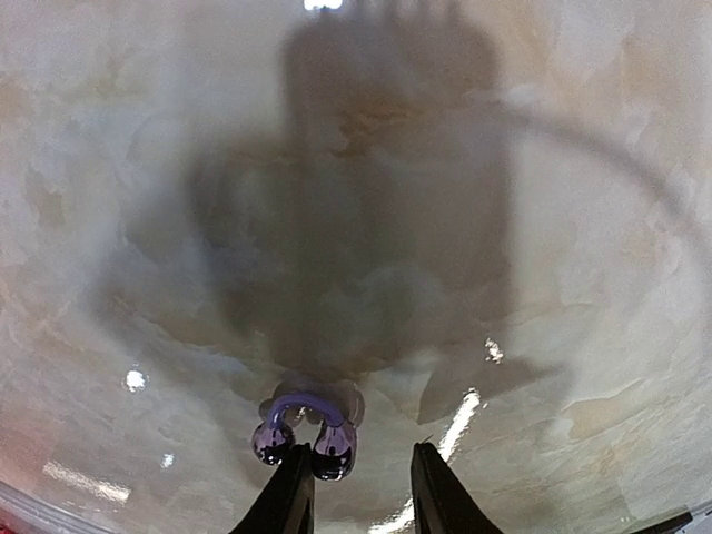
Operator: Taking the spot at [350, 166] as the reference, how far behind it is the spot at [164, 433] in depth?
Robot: 1.7 inches
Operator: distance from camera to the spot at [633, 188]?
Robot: 2.6 inches
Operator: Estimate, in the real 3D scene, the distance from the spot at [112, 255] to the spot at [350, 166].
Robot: 2.3 inches
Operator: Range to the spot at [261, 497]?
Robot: 2.6 inches
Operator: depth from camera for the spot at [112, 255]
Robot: 2.9 inches
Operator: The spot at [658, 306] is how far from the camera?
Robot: 3.3 inches
